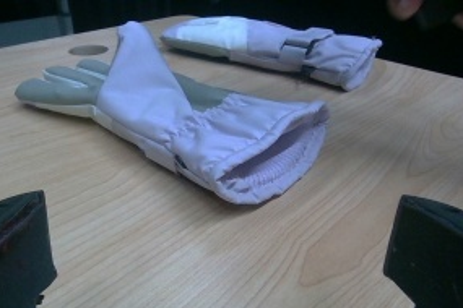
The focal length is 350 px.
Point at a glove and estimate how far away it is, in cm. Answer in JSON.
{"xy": [330, 57], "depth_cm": 33.8}
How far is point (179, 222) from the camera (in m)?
0.191
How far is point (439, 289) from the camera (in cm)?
7.5
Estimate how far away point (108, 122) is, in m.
0.252
